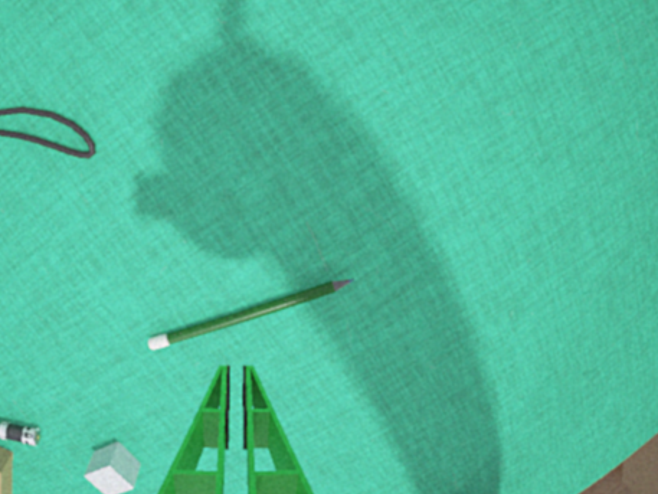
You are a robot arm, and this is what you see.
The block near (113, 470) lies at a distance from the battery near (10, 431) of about 3.6 inches.
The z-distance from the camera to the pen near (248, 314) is 10.3 inches.
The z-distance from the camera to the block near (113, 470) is 10.4 inches.
